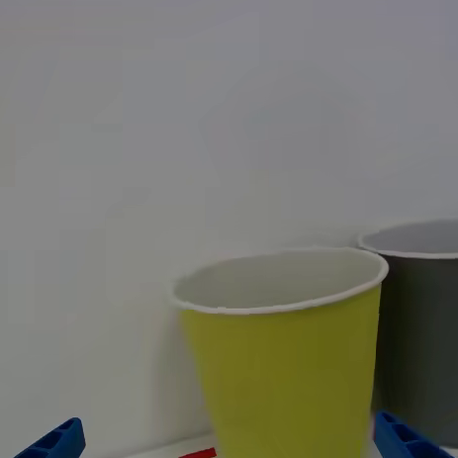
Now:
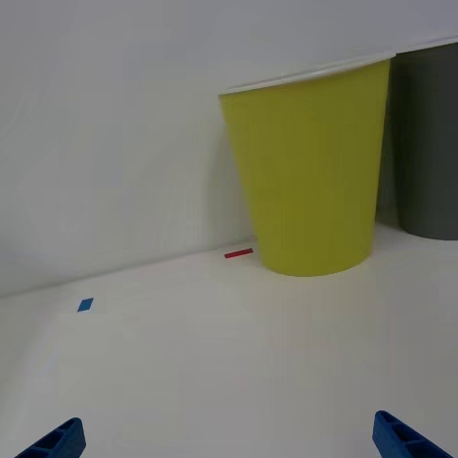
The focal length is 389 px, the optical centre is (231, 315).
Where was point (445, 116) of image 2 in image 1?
[445, 328]
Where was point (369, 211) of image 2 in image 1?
[364, 431]
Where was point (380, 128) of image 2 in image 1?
[375, 344]
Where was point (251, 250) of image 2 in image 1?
[213, 452]
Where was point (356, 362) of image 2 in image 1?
out of view
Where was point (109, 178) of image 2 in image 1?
[28, 371]
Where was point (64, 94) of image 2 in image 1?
out of view
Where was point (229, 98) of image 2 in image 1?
[191, 315]
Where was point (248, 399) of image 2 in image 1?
out of view
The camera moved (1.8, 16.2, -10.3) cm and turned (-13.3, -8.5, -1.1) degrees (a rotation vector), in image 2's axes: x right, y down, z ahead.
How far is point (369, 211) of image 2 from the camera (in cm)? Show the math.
Same point in image 1: (364, 431)
Lens distortion: small
Corrected for the turn = (364, 431) rotated by (13.3, 8.5, 1.1) degrees = (424, 345)
Disparity in y = 345 - 211 = 134 px
Pixels from centre = 345 - 315 = 30 px
Depth = (focal length · move down - pixels from centre · move ahead) / disparity = (389 · 16.2 - 30 · (-10.3)) / 134 = (6301.8 - (-309)) / 134 = 6610.8 / 134 = 49.3 cm
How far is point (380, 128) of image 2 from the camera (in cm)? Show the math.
Same point in image 1: (375, 344)
Lens distortion: small
Corrected for the turn = (375, 344) rotated by (13.3, 8.5, 1.1) degrees = (447, 255)
Disparity in y = 255 - 128 = 127 px
Pixels from centre = 255 - 315 = -60 px
Depth = (focal length · move down - pixels from centre · move ahead) / disparity = (389 · 16.2 - (-60) · (-10.3)) / 127 = (6301.8 - 618) / 127 = 5683.8 / 127 = 44.8 cm
